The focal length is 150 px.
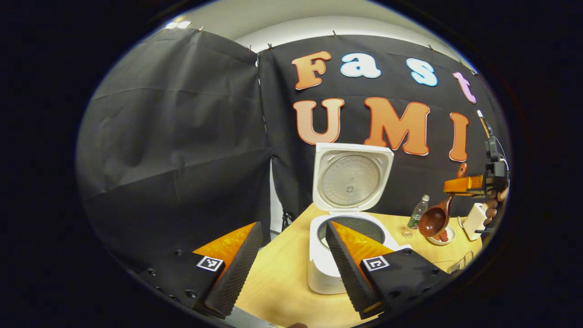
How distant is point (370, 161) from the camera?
0.386 meters

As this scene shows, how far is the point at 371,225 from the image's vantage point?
0.392 meters

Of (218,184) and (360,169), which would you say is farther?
(218,184)

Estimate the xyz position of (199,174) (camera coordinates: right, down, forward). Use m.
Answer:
(-0.424, 0.045, 0.572)

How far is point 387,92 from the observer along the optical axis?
55.2 cm

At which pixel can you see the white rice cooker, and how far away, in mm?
[352, 224], 451 mm

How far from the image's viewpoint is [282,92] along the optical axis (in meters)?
0.976

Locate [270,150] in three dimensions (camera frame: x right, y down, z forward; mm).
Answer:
(-162, -136, 1117)

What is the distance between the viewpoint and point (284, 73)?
0.895 m

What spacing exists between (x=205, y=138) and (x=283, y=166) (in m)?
0.656

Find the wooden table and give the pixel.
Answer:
(283, 283)

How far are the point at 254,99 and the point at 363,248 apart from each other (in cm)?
110.7

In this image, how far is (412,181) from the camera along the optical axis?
22.88 inches

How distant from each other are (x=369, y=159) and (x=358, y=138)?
39.2 cm

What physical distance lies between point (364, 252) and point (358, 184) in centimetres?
38.7

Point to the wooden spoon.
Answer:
(435, 218)

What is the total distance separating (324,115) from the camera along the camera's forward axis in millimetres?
811

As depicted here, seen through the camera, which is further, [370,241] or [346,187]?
[346,187]

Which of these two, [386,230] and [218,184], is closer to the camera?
[386,230]

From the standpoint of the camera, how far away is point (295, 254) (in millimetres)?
449
